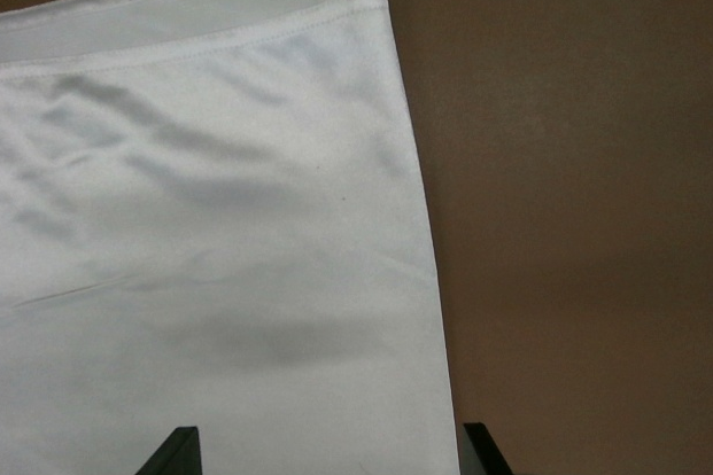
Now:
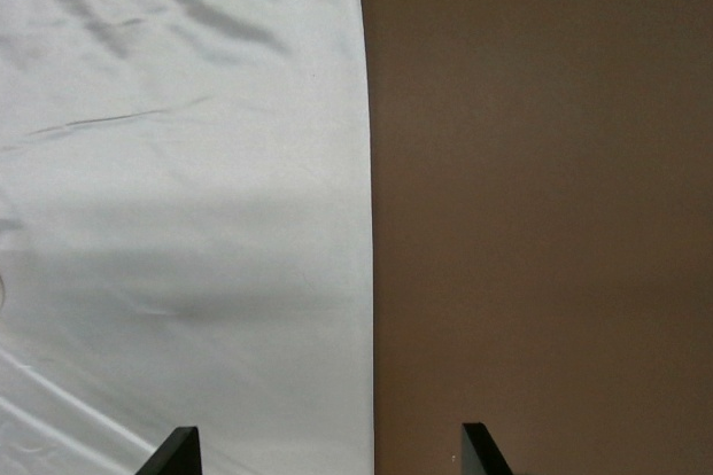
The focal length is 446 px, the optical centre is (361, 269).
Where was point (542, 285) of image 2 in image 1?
[712, 447]
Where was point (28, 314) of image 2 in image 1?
out of view
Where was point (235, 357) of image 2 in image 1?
out of view
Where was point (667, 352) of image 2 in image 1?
out of view
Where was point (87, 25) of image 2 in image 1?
[18, 175]
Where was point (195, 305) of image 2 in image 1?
out of view
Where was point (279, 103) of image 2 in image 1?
[298, 245]
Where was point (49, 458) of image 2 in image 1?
out of view
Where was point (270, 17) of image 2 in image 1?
[270, 127]
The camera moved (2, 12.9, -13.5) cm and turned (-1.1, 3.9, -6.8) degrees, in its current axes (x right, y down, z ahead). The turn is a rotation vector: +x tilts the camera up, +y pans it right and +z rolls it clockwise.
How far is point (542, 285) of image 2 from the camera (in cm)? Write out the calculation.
Match in image 1: (712, 447)
Lens distortion: small
Without the rotation = (712, 447) rotated by (1.1, -3.9, 6.8) degrees = (642, 465)
Parallax in y = 465 − 285 = 180 px
Pixels from centre = 465 − 269 = 196 px
Depth = (focal length × move down − pixels from centre × move ahead) ÷ parallax = (446 × 12.9 − 196 × (-13.5)) ÷ 180 = (5753.4 − (-2646)) ÷ 180 = 8399.4 ÷ 180 = 46.7 cm
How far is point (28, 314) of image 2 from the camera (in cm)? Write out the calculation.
Match in image 1: out of view, so can't triangulate
Depth by eye ≈ 46.7 cm
